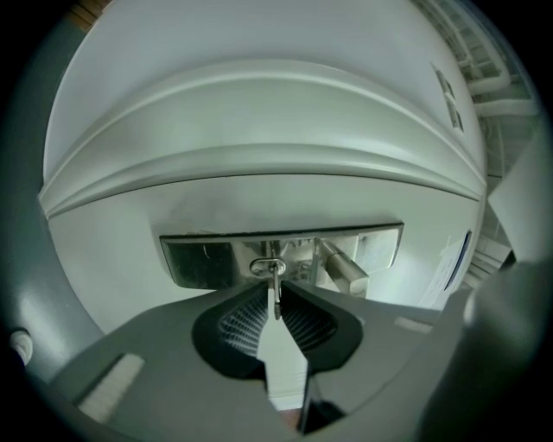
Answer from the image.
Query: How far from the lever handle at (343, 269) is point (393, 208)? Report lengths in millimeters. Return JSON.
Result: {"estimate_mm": 112}
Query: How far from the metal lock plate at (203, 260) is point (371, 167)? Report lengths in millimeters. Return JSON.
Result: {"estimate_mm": 205}
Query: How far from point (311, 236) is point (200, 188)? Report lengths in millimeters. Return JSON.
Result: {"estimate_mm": 111}
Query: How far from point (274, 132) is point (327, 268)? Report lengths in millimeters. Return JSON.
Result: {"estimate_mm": 144}
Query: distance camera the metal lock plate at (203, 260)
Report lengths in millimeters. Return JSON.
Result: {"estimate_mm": 115}
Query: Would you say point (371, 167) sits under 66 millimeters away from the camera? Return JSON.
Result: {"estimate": false}
